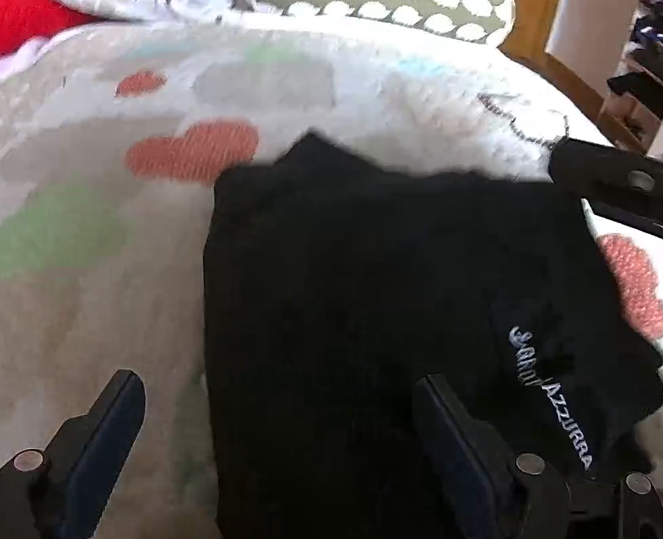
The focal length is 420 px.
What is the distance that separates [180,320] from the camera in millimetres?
170

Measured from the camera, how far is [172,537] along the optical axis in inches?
4.34

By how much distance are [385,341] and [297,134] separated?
0.194 metres

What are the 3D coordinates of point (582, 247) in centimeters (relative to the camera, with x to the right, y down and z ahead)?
(12.5, -1.1, 18.0)

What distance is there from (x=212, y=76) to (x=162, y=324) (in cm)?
25.9

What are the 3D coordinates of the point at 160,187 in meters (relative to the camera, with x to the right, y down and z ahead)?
(-0.101, -0.050, 0.231)

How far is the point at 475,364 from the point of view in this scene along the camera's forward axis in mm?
142

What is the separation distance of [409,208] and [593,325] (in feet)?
0.320

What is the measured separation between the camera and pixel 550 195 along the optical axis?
0.648ft

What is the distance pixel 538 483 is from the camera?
6.7 centimetres

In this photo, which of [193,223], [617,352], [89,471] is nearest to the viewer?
[89,471]

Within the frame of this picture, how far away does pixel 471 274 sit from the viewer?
6.46 inches

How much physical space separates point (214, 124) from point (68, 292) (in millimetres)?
171

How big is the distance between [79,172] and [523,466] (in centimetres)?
28.1

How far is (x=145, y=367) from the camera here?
15.2 cm

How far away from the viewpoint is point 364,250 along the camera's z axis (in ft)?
0.543

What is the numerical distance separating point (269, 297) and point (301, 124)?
18.8 centimetres

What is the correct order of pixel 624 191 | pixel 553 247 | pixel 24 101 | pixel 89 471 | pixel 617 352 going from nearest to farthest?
pixel 89 471 < pixel 624 191 < pixel 617 352 < pixel 553 247 < pixel 24 101

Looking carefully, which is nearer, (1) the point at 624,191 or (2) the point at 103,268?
(1) the point at 624,191

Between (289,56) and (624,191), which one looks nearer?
(624,191)

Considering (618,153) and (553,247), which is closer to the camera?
(618,153)

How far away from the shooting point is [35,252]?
0.183 meters

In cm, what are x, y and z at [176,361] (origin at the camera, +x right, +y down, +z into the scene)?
(-6.2, 3.7, 15.6)
